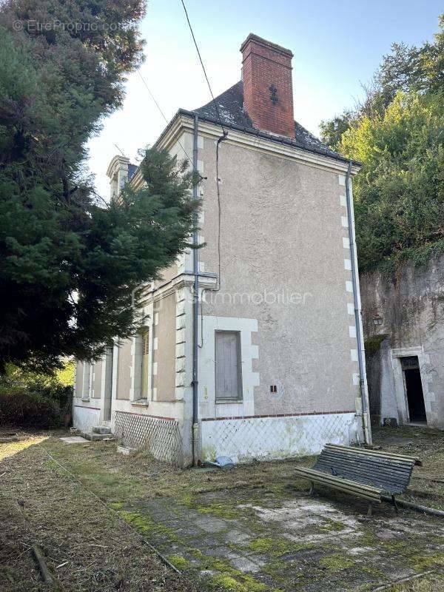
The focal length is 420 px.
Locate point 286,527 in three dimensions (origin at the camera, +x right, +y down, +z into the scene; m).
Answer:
(0.72, 2.59, 4.71)

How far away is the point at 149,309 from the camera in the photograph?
10.3 m

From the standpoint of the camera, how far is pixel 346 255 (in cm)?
1089

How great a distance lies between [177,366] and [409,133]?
607 inches

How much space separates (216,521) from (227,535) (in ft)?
1.67

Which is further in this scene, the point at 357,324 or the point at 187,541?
the point at 357,324

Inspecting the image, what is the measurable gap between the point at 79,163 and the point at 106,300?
54.3 inches

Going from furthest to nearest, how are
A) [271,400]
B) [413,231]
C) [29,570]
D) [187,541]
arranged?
[413,231]
[271,400]
[187,541]
[29,570]

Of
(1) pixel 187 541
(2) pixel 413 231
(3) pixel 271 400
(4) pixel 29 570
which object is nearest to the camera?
(4) pixel 29 570

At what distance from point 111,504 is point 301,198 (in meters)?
7.96

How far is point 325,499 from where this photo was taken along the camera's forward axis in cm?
592

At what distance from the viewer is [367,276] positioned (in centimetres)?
1452

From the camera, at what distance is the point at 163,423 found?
28.2ft

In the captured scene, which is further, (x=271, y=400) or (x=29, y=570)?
(x=271, y=400)

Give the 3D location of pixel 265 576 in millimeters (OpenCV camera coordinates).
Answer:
(365, 2362, 3555)

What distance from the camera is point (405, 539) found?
4.34 meters

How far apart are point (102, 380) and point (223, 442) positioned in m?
6.28

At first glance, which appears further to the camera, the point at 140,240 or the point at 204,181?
the point at 204,181

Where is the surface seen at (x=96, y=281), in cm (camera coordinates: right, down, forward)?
(-122, -14, 410)

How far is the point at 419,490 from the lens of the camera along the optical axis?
607cm

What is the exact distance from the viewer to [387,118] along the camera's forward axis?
1927 cm

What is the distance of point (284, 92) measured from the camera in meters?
11.5

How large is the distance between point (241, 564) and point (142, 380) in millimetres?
7465
